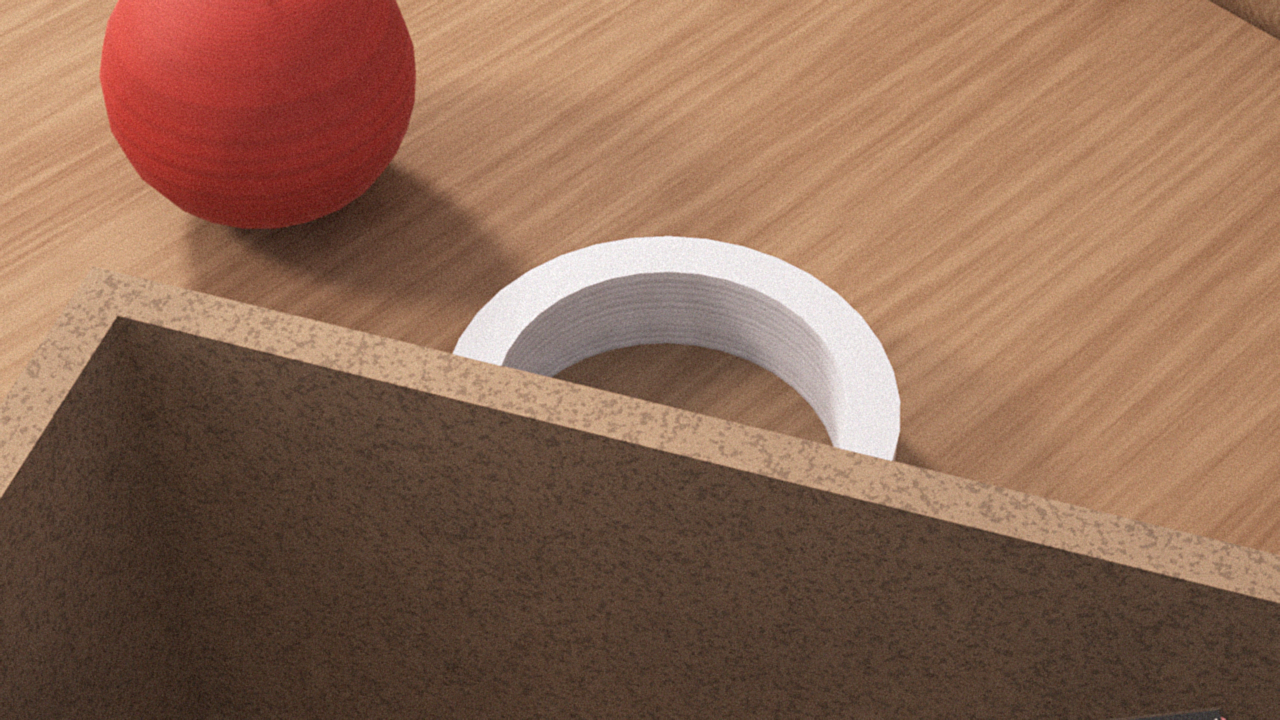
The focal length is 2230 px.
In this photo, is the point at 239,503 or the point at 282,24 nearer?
the point at 239,503

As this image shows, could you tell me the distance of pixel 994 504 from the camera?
339mm

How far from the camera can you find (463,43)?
0.593m

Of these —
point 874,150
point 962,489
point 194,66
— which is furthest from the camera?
point 874,150

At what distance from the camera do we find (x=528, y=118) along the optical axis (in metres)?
0.574

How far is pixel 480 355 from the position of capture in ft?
1.596

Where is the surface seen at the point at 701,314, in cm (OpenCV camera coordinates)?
(1.4, -1.0, 51.4)

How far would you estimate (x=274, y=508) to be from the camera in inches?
15.31

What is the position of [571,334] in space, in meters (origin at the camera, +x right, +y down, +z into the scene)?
(-0.016, -0.006, 0.510)

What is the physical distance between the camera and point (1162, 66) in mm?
592

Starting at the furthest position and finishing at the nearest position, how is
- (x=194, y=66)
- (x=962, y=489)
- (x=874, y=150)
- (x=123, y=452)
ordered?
(x=874, y=150)
(x=194, y=66)
(x=123, y=452)
(x=962, y=489)

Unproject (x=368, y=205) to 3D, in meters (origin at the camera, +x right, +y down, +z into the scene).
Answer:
(-0.067, -0.038, 0.552)

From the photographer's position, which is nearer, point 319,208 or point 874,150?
point 319,208

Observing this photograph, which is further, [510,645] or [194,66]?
[194,66]

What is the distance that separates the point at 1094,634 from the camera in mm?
346

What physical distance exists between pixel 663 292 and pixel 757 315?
0.87 inches

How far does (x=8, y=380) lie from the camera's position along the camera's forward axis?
512mm

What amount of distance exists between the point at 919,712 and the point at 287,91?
21.2 cm

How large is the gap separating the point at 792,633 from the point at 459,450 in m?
0.063

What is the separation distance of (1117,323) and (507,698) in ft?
0.638

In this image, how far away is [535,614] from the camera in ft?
1.274

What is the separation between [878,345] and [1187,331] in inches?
3.37

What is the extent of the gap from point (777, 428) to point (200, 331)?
17.9 cm
